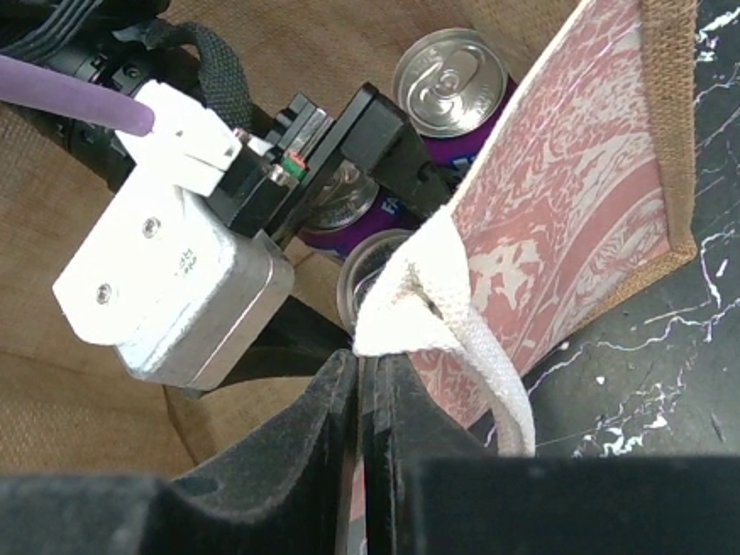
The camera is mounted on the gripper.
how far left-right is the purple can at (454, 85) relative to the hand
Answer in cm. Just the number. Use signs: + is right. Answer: 4
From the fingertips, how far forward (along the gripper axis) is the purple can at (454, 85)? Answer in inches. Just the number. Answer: 7
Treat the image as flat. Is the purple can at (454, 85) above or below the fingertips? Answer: above
